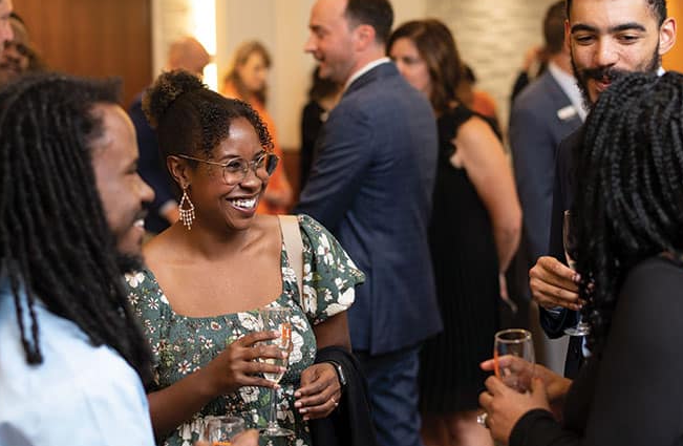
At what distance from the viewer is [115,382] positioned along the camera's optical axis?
1.46 metres

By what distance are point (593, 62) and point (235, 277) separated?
89cm

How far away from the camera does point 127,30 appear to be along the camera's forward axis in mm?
6910

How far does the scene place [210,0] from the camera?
7.14 metres

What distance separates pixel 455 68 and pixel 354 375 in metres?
2.29

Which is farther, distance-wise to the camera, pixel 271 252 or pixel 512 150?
pixel 512 150

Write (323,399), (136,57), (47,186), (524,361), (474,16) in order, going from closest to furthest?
(47,186)
(524,361)
(323,399)
(136,57)
(474,16)

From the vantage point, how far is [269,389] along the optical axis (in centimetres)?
231

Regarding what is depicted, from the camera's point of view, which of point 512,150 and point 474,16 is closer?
point 512,150

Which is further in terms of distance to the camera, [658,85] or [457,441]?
[457,441]

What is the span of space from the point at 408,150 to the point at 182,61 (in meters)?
1.41

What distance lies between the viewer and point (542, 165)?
12.9 ft

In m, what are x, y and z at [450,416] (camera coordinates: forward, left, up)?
(4.16, -0.41, -0.73)

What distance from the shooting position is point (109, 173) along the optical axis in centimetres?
157

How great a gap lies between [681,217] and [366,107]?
216 cm

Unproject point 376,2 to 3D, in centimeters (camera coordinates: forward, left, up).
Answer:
(393, -12, 79)

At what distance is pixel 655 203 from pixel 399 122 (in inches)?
84.3

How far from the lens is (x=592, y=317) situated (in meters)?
1.67

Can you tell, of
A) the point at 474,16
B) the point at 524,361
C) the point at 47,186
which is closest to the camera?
the point at 47,186

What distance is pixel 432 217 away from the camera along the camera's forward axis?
4241 mm

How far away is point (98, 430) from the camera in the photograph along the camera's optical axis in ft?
4.69

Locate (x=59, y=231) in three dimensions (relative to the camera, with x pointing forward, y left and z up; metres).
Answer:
(1.52, 0.39, -0.01)

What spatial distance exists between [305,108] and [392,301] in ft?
9.52
